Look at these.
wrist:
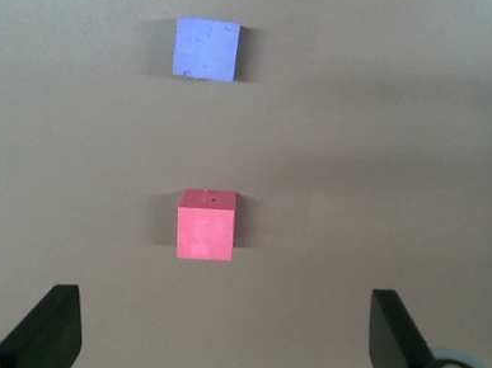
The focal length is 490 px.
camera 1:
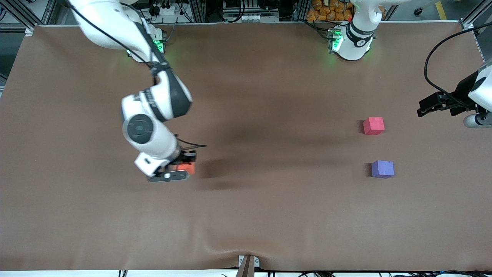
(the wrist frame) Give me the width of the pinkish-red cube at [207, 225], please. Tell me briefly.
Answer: roughly 61 millimetres
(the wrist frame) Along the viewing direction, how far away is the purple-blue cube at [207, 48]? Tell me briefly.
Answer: I'd estimate 491 millimetres.
